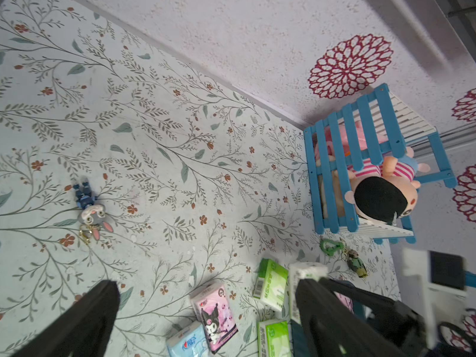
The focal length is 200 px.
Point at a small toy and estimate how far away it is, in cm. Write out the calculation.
Position in the image: (92, 216)
Edges: (81, 189), (99, 239)
Size in the image = sqrt((99 - 81)^2 + (239 - 189)^2) = 53 px
Physical size ≈ 7.5 cm
Distance = focal length * physical size / size in the image = 200 * 7.5 / 53 = 28.3 cm
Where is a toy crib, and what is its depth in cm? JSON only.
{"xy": [386, 117], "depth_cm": 43.8}
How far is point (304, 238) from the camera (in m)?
0.493
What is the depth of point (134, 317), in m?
0.279
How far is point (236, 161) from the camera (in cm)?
45.6
